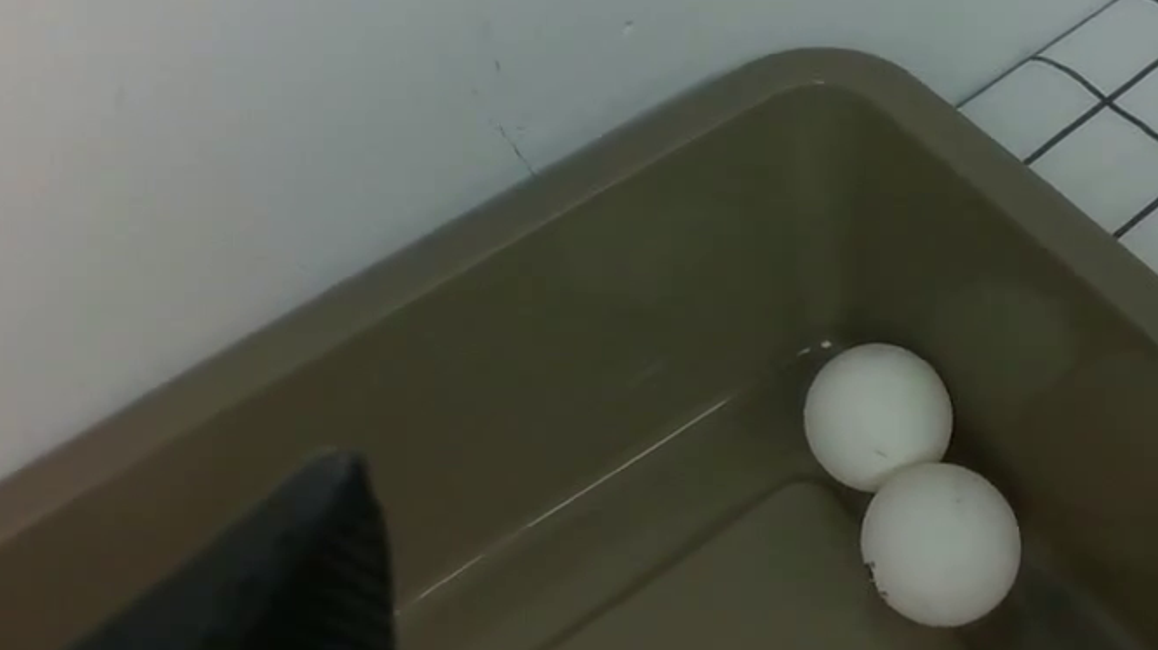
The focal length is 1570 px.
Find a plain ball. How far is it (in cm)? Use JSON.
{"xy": [875, 405], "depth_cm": 41.0}
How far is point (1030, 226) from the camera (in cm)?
38.1
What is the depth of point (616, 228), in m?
0.403
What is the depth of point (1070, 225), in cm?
38.0
